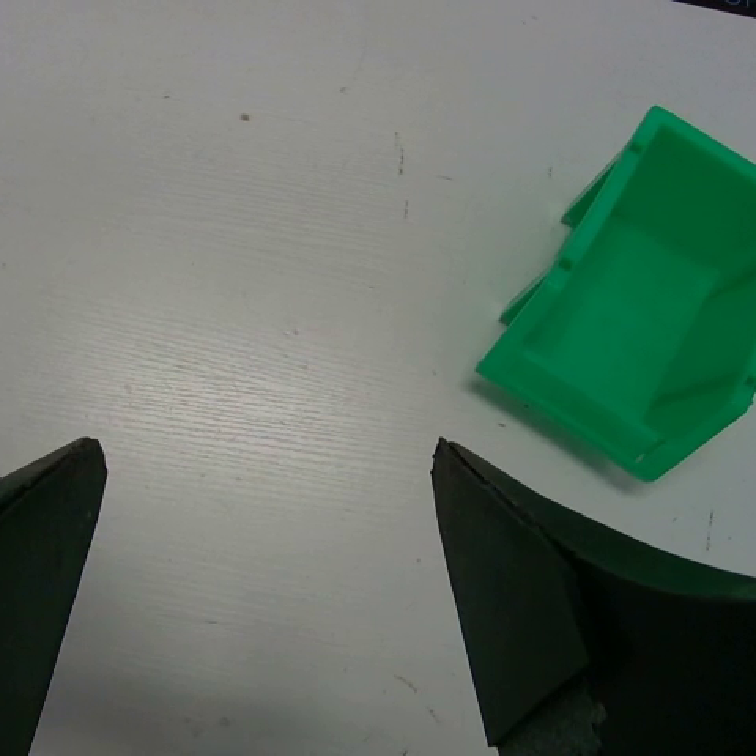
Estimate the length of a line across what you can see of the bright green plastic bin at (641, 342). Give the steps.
Actual span ≈ 18.5 cm
Edge pixels: (579, 435), (749, 162)
Span in pixels = √((749 - 579)² + (435 - 162)²) = 322 px
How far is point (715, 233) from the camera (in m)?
0.391
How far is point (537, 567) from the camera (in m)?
0.086
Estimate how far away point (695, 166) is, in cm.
36.2
